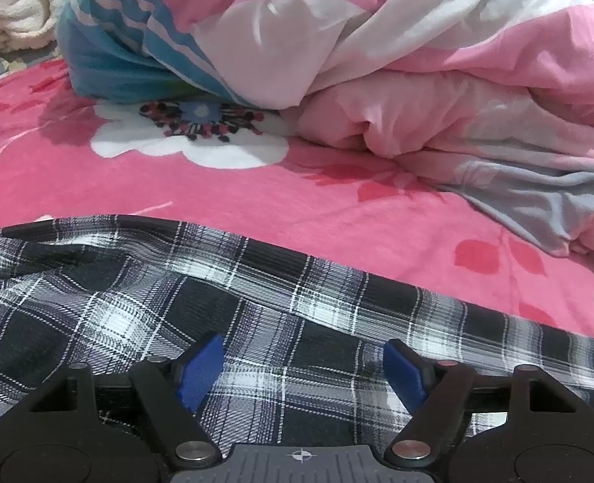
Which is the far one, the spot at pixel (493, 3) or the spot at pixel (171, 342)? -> spot at pixel (493, 3)
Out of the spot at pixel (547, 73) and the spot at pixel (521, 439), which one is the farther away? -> spot at pixel (547, 73)
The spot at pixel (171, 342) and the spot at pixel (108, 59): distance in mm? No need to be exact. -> 266
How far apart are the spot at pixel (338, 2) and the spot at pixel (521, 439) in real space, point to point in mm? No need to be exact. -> 276
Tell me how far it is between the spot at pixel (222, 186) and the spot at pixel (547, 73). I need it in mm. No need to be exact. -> 296
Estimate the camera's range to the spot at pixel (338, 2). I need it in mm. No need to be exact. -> 227
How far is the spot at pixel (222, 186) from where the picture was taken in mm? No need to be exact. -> 274
